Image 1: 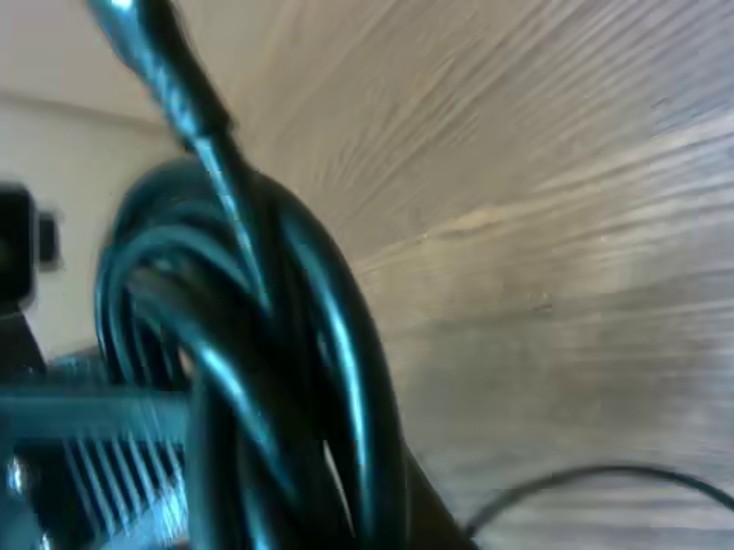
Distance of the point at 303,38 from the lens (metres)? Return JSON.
{"estimate_m": 0.576}

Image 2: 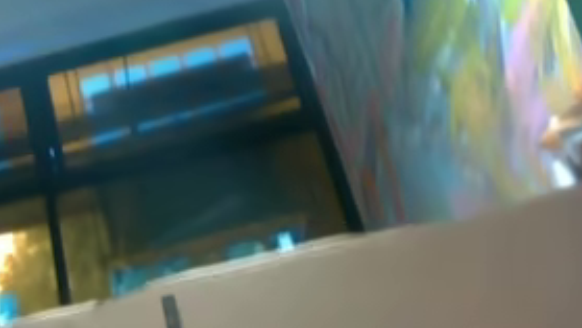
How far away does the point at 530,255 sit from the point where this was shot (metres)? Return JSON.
{"estimate_m": 0.969}

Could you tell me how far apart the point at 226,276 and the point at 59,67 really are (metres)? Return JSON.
{"estimate_m": 2.471}

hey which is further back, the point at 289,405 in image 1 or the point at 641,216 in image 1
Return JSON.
{"estimate": "point at 641,216 in image 1"}

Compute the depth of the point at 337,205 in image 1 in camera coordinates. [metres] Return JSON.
{"estimate_m": 0.505}

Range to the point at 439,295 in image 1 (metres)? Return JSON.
{"estimate_m": 0.378}

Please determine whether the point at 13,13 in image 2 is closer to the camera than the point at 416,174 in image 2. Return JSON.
{"estimate": false}

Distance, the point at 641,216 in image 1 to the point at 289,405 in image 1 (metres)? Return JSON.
{"estimate_m": 0.246}

